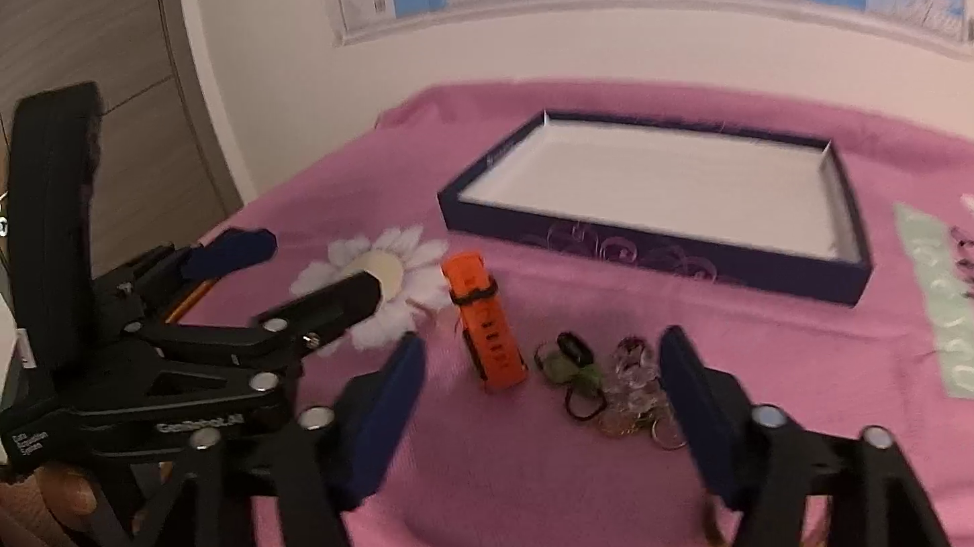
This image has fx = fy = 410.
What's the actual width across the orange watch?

0.7 in

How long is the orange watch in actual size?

2.5 in

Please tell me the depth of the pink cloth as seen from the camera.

5.2 in

